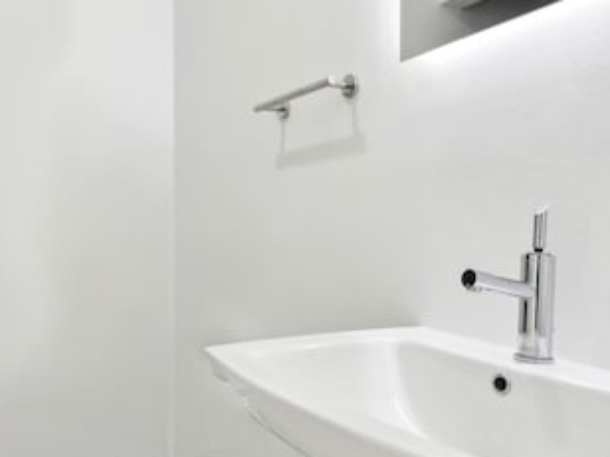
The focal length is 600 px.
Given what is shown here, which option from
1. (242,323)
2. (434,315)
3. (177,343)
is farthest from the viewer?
(177,343)

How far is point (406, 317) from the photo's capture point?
125 cm

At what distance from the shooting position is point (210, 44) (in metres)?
1.90

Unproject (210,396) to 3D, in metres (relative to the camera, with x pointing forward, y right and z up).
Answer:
(1.87, -0.30, -0.53)

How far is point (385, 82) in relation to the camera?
132cm

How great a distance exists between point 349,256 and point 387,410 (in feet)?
1.38

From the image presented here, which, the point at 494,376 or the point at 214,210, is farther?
the point at 214,210

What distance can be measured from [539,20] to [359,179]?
46 cm

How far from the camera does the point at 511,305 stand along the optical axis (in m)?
1.07

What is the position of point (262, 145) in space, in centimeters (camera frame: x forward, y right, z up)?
(168, -13, 23)

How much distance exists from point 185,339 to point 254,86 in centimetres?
90

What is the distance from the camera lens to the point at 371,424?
623 mm

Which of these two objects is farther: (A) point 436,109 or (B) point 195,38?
(B) point 195,38

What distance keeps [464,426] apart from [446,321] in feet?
0.82

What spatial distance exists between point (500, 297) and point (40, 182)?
1.44 meters

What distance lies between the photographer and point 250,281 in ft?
5.61

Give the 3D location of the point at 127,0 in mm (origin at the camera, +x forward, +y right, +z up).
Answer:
(2048, -626, 802)

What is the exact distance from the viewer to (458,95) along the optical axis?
1181 millimetres

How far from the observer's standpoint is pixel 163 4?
2.13 metres

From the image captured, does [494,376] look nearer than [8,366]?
Yes

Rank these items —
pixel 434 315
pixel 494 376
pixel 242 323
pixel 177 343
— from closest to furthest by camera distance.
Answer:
pixel 494 376 → pixel 434 315 → pixel 242 323 → pixel 177 343

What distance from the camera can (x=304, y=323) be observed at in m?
1.51

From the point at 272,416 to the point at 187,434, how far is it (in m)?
1.39
